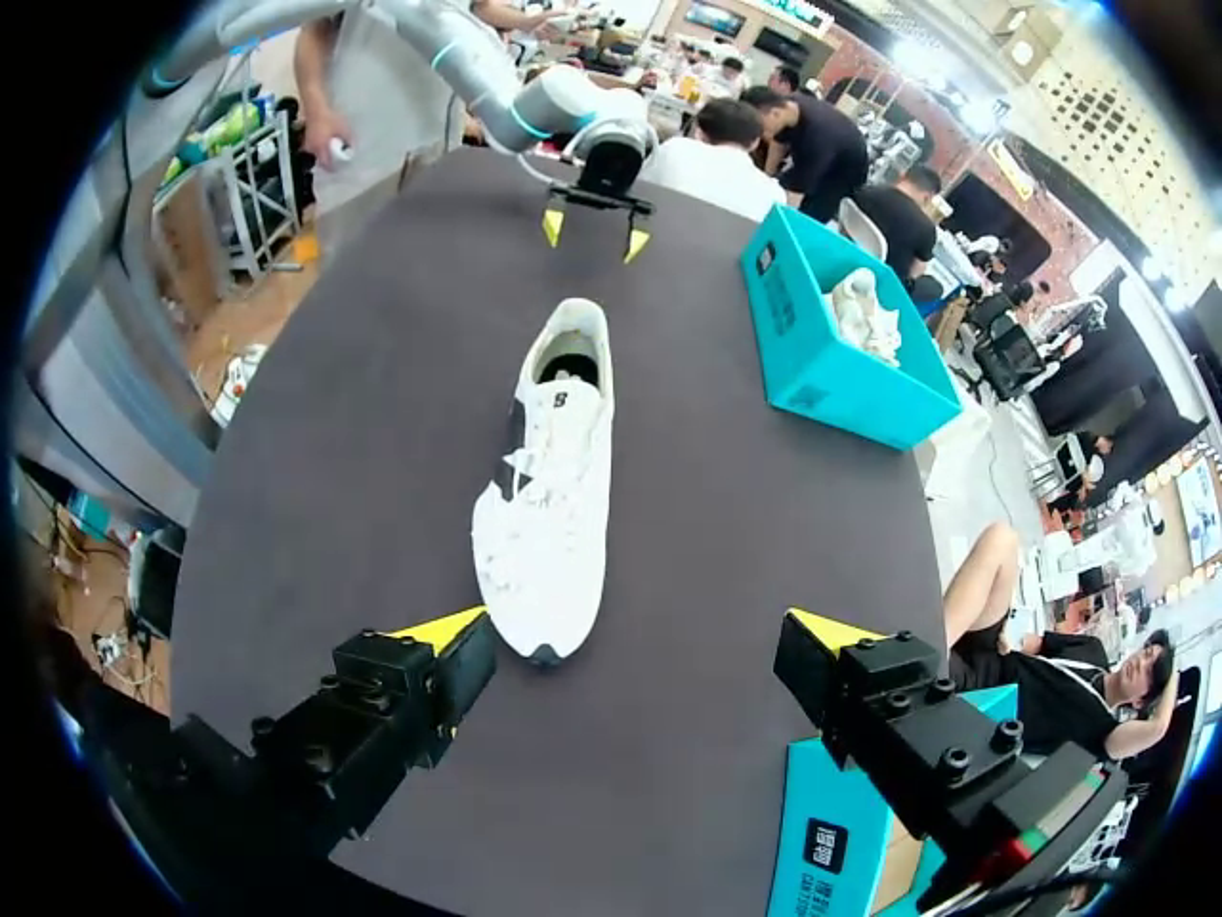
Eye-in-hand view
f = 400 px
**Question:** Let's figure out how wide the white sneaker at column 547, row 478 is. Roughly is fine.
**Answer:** Maybe 9 cm.

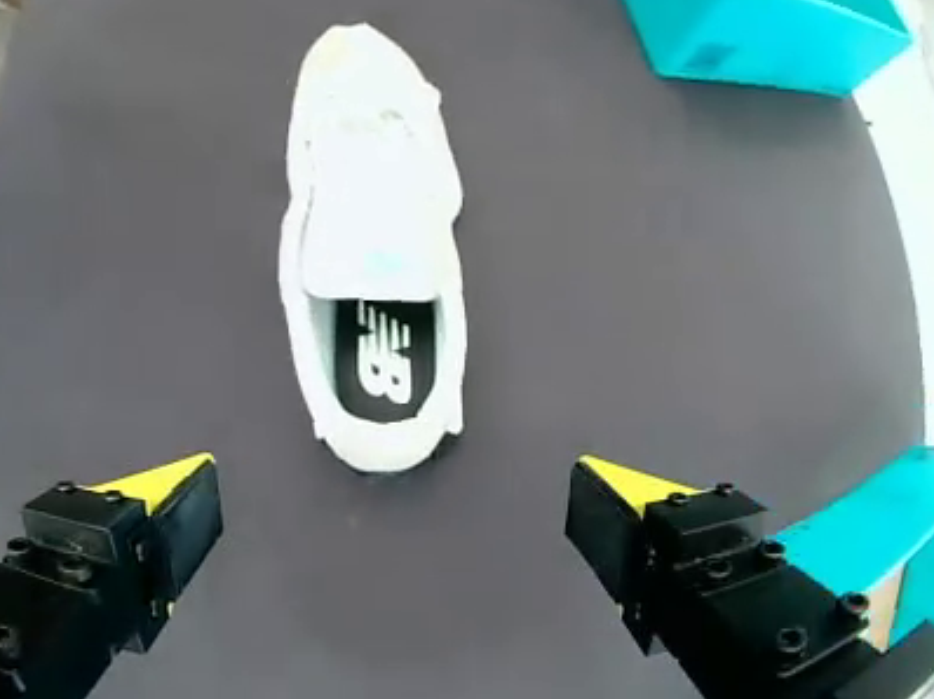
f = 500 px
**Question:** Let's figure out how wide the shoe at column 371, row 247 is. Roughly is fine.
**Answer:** Maybe 9 cm.

